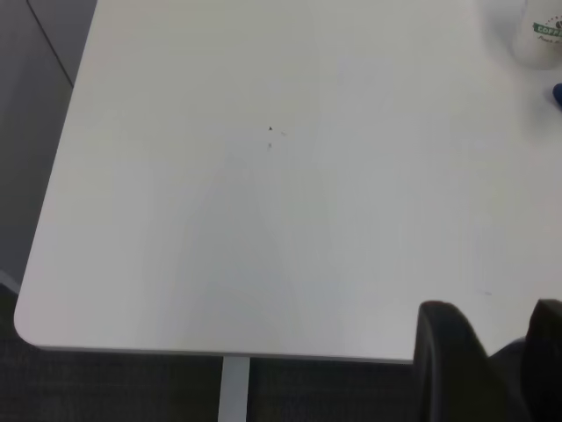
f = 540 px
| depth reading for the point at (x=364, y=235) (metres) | 0.50 |
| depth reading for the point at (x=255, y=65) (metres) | 0.59 |
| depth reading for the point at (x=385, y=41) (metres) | 0.61 |
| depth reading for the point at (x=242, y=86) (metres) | 0.58 |
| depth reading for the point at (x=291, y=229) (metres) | 0.51 |
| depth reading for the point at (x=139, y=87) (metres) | 0.58 |
